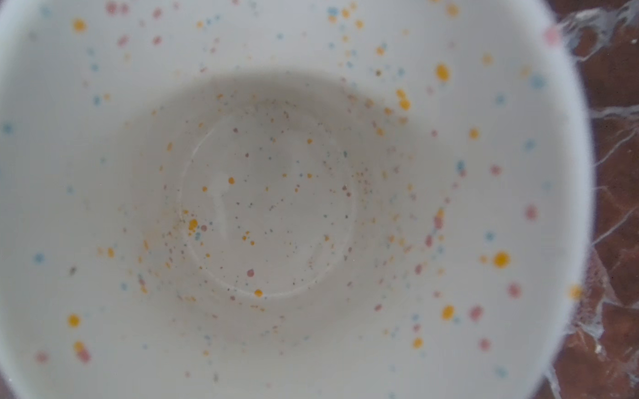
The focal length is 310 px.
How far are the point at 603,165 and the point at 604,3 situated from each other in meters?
0.07

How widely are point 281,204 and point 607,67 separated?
169 mm

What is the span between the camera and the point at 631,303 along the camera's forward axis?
184mm

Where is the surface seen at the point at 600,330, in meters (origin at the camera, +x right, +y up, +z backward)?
(0.139, -0.063, -0.181)

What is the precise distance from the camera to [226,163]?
12.1 cm

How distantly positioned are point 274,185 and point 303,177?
0.01m

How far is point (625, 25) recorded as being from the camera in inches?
7.00

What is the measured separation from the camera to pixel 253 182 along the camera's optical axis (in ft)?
0.41

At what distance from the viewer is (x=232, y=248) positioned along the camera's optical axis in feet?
0.40

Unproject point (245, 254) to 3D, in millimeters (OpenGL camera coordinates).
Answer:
(-31, -22, -124)

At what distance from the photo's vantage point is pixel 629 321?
0.604 feet

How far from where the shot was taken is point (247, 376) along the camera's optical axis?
6.9cm

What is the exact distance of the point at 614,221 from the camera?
0.18 m

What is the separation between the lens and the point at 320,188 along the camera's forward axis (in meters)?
0.13

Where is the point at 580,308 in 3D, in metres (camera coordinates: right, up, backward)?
(0.129, -0.052, -0.179)
